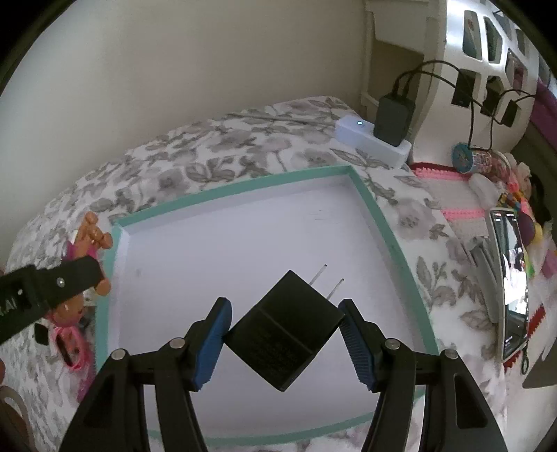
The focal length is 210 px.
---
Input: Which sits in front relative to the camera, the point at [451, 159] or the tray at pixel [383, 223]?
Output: tray at pixel [383, 223]
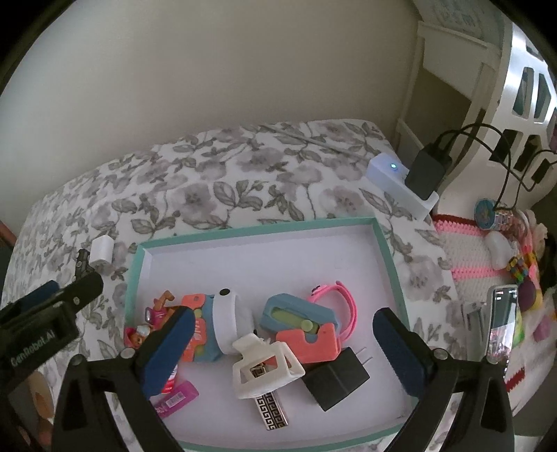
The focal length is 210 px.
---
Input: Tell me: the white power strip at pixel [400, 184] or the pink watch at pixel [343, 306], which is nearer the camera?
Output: pink watch
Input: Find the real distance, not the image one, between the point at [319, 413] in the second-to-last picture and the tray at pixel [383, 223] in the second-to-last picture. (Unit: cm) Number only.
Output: 17.5
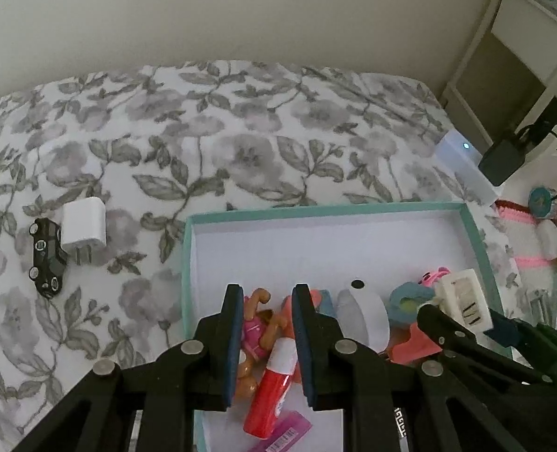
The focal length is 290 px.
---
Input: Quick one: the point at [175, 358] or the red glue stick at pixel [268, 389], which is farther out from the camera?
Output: red glue stick at pixel [268, 389]
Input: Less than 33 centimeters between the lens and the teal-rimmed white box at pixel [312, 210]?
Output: Yes
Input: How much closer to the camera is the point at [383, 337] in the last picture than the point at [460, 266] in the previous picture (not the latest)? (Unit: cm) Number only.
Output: 5.2
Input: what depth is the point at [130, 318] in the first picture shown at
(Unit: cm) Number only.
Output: 17.2
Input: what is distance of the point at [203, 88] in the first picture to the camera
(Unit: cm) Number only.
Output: 34.5
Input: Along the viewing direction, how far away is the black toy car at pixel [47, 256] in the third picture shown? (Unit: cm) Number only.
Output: 18.1
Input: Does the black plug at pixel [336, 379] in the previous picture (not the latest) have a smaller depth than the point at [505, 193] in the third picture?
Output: Yes
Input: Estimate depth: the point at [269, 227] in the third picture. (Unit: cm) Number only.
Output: 24.9
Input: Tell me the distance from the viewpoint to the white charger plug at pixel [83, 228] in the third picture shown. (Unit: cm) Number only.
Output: 20.2
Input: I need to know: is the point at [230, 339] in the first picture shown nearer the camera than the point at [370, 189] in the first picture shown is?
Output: Yes
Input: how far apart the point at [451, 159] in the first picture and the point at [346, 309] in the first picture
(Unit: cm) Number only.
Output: 36.4
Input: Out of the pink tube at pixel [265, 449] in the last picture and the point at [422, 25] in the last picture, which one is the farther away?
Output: point at [422, 25] in the last picture
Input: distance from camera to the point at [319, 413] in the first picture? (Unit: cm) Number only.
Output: 12.6
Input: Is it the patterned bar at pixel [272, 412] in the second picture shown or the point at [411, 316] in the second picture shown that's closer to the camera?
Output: patterned bar at pixel [272, 412] in the second picture shown
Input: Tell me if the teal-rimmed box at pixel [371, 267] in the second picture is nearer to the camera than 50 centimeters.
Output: Yes
